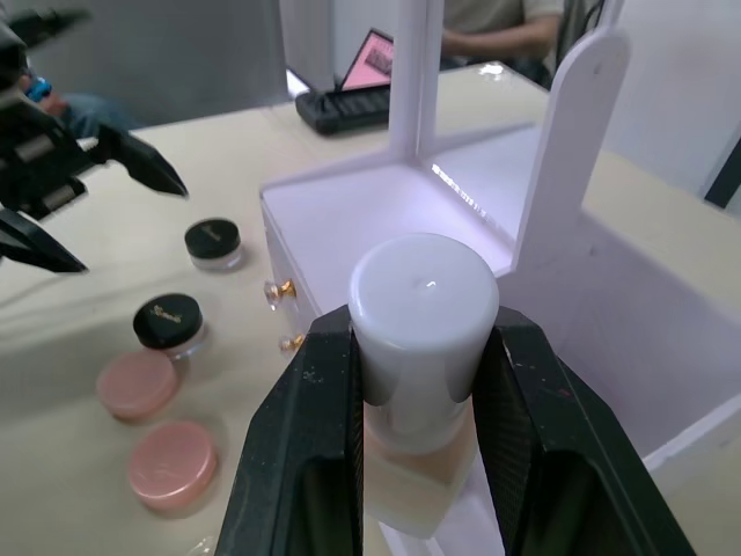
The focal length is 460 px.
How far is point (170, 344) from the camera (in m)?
0.355
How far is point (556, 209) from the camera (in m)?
0.231
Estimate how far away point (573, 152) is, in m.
0.208
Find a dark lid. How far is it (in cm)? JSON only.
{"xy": [168, 319], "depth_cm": 36.5}
